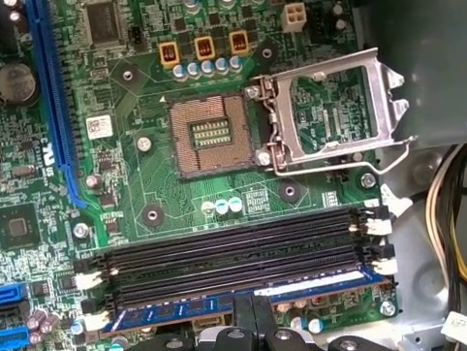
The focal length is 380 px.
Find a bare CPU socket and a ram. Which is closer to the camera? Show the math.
Bare CPU socket: pixel (209, 130), depth ≈ 20.5 cm
Ram: pixel (161, 316), depth ≈ 18.1 cm
Compare the depths: 18.1 < 20.5
Closer: ram
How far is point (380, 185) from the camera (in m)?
0.22
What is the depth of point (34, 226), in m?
0.20
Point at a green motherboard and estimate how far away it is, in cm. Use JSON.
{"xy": [147, 185], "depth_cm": 20.6}
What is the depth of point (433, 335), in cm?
21.9
